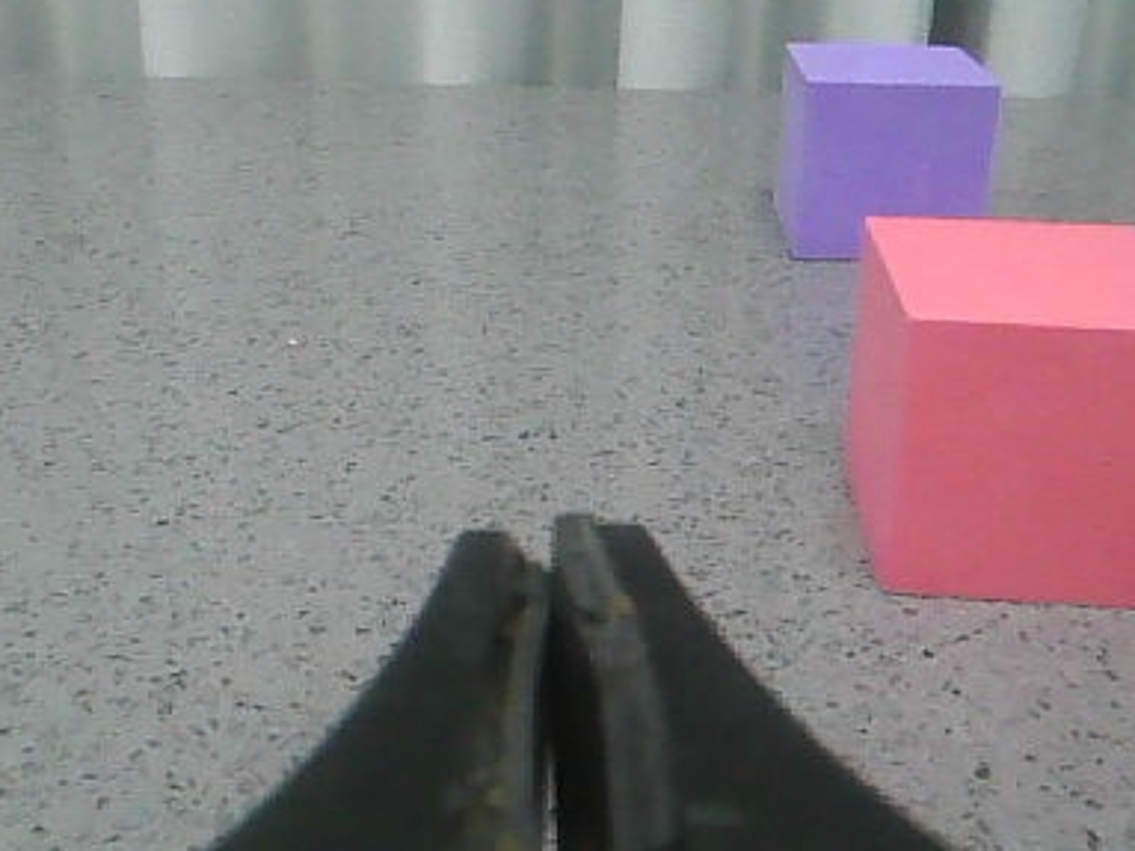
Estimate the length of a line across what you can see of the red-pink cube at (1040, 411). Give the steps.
Physical span: about 8.0 cm
Endpoints: (1028, 601), (1052, 225)
Apparent span = sqrt((1052 - 1028)^2 + (601 - 225)^2) = 377 px
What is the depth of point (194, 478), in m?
0.33
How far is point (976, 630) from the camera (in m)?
0.28
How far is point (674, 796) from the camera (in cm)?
7.6
